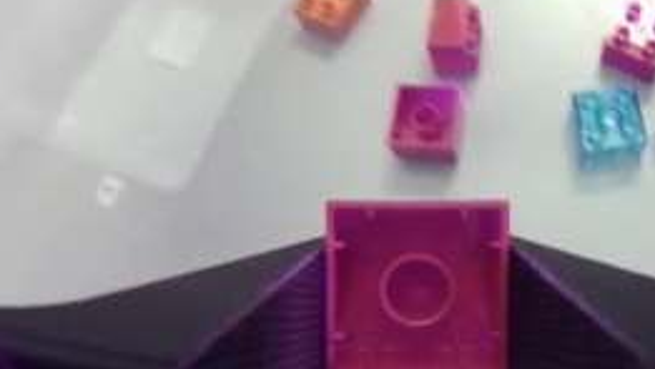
What is the distance between the camera and pixel <1, 21> in centimeters?

15.9 centimetres

Distance of pixel <322, 111> from the lens in centimeters?

30.6 centimetres

Depth of pixel <518, 219> from the viewer in centimeters?

25.5 centimetres

